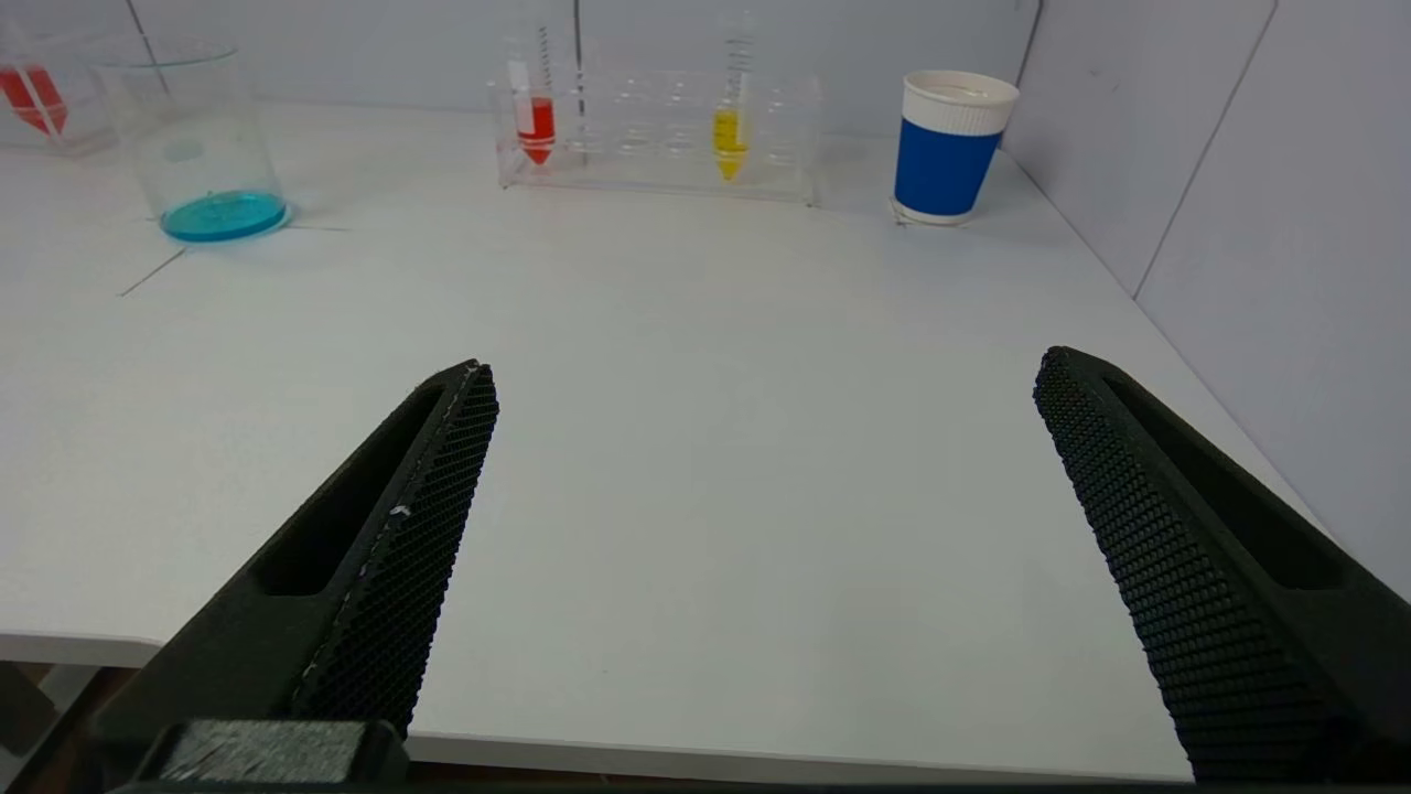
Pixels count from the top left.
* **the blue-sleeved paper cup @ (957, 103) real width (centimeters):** 6
